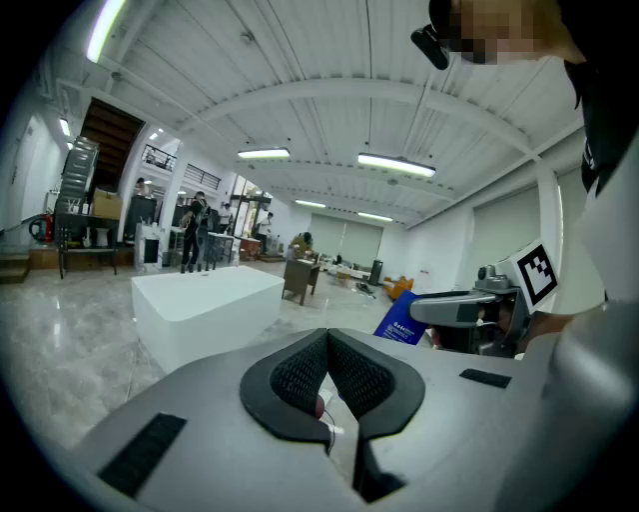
When you look at this photo, can you tell me which of the two, pixel column 344, row 289 or pixel column 239, row 294, is positioned farther away from the camera that took it? Answer: pixel column 344, row 289
Please verify whether the lens is less than 8.3 feet from pixel column 288, row 165. (Y/N) Answer: N
What's the distance to pixel column 266, row 265 from the camera position (feet)? Answer: 15.8
depth of pixel column 283, row 240
[feet] Answer: 17.9
Of pixel column 392, row 209 and pixel column 307, row 246, which is a longer way from the camera? Answer: pixel column 392, row 209
Roughly how far is pixel column 307, row 246 from pixel column 266, row 265 in the actual scene (feet)? Answer: 7.3
